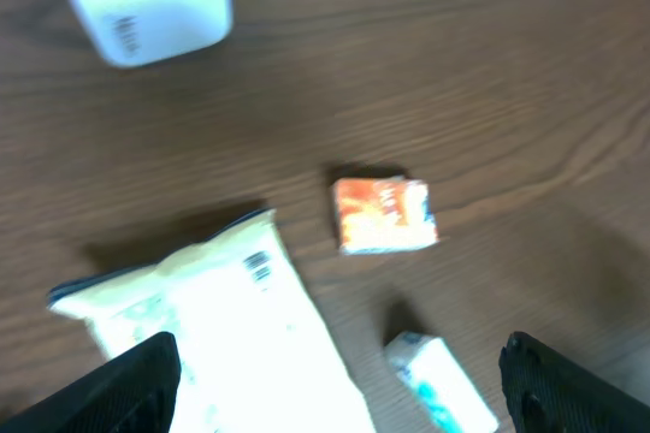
Query: With y measured upward from the image's bottom edge, is the y of the small orange packet @ (x=386, y=221) less than the y of the cream snack packet @ (x=220, y=295)?
Result: no
Query: Cutting away the image from the bottom up, is the cream snack packet @ (x=220, y=295) gone before the small orange packet @ (x=386, y=221)?
Result: yes
Query: If you removed whichever of the printed barcode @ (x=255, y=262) or the small orange packet @ (x=386, y=221) is further right in the image, which would remain?
Result: the printed barcode
Query: If we keep only the pixel columns to the left of the printed barcode's center, is the small orange packet @ (x=386, y=221)'s center kept?
Result: no
